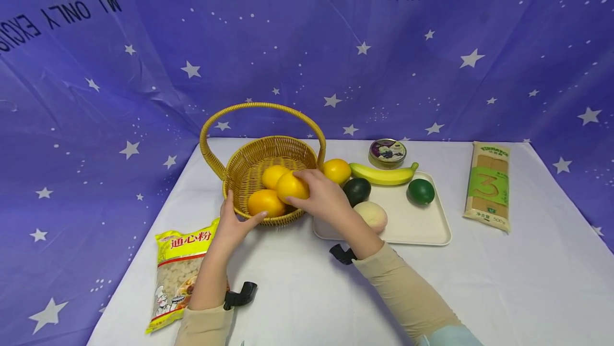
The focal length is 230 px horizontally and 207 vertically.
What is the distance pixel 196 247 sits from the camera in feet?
1.497

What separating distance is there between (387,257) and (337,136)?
1.511 ft

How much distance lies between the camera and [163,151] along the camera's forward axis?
0.564m

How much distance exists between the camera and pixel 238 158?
1.931 ft

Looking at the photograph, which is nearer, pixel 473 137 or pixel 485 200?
pixel 485 200

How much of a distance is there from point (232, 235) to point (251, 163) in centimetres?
27.7

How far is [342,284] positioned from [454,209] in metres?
0.332

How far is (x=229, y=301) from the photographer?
393mm

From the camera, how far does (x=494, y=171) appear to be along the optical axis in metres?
0.582

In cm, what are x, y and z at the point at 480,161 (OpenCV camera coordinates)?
(46.7, -3.6, 60.9)

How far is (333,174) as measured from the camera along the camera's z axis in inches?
21.60

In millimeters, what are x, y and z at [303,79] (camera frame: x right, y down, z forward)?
(-11, -257, 557)

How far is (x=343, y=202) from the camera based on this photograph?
1.257 ft

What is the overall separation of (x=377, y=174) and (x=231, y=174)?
366mm

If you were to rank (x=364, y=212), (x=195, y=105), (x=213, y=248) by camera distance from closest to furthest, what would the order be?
1. (x=213, y=248)
2. (x=364, y=212)
3. (x=195, y=105)

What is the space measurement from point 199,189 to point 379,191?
0.472 meters

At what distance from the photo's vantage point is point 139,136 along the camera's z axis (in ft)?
1.585

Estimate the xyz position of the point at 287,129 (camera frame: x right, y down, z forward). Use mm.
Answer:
(-64, -146, 679)

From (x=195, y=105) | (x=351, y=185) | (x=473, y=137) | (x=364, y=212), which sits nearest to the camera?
(x=364, y=212)

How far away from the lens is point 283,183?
46.9 centimetres

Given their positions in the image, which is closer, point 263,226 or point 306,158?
point 263,226

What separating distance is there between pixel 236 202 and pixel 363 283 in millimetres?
348

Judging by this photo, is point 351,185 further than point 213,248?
Yes
